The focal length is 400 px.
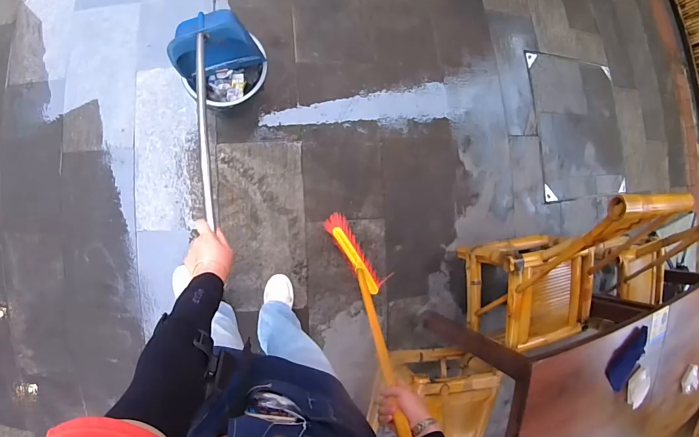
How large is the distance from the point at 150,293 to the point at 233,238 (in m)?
0.367

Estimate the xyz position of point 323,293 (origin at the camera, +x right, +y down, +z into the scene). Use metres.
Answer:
(-0.088, 0.268, 1.417)

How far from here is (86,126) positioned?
3.858 ft

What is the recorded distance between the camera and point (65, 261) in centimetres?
116.3

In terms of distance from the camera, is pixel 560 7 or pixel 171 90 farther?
pixel 560 7

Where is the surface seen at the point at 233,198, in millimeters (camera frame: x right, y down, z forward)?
(-399, -68, 1333)

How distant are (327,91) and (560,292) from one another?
1.167 m

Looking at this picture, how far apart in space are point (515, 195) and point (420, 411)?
128.9 cm

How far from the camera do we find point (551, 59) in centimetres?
171.7

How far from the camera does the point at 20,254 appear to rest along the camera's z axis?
110.0 centimetres

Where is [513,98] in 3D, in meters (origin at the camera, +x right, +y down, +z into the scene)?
(0.766, -0.510, 1.643)

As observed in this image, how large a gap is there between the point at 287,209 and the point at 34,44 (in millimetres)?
1232

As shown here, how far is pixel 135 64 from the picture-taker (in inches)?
47.87

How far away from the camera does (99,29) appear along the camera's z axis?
1.173 metres

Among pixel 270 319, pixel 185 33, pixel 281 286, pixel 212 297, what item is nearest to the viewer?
pixel 212 297

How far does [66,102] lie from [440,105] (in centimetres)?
146.1

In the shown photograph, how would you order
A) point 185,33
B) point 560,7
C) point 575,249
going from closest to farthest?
point 185,33
point 575,249
point 560,7

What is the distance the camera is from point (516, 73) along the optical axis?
1.649 meters

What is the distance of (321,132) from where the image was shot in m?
1.419

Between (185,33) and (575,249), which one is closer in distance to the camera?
(185,33)

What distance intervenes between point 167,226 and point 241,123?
46.0cm

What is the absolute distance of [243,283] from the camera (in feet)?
4.445

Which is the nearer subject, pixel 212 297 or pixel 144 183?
pixel 212 297
